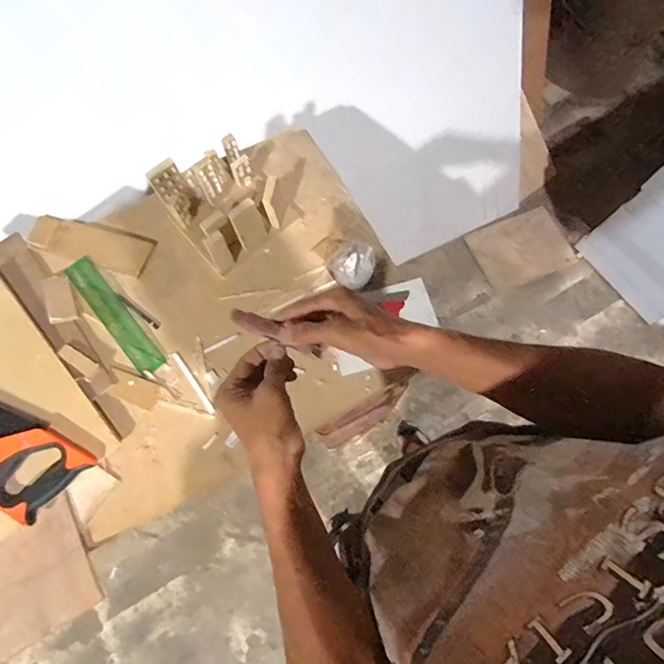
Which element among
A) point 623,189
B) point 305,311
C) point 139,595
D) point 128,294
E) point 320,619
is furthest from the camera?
point 623,189

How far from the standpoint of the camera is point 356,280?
73.0 cm

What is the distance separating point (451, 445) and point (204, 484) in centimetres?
39.2

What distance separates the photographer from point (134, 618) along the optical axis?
127.2 cm

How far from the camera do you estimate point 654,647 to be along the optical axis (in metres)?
0.177

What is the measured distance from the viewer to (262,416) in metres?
0.406

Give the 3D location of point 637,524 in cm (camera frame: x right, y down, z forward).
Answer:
(15.4, 9.7, 22.3)

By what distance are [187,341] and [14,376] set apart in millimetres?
259

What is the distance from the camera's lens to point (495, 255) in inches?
65.35

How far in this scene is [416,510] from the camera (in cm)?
38.6

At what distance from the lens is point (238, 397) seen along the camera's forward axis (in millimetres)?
420

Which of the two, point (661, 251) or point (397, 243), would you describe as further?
point (397, 243)

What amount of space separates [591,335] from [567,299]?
0.527ft

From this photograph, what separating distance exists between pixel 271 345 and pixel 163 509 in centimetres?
35.8

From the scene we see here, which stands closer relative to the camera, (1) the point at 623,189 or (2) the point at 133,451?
(2) the point at 133,451

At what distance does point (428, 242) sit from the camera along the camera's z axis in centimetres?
170.6

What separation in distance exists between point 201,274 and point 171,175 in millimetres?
171

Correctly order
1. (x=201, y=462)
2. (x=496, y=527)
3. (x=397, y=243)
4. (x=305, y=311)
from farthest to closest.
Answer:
1. (x=397, y=243)
2. (x=201, y=462)
3. (x=305, y=311)
4. (x=496, y=527)

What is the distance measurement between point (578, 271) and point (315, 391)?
54.07 inches

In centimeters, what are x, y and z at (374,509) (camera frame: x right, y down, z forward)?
(4.2, 18.1, 44.6)

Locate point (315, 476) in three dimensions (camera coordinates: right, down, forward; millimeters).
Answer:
(-56, 466, 1405)

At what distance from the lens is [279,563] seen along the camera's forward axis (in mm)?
373

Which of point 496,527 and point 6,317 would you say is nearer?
point 496,527
